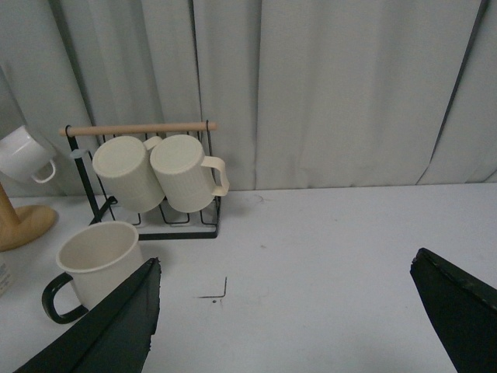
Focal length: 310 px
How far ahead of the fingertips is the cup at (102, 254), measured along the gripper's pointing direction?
24.4 centimeters.

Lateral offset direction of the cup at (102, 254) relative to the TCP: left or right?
Left.

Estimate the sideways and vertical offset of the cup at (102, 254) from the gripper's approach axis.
20.9 centimeters to the left; 21.8 centimeters down.

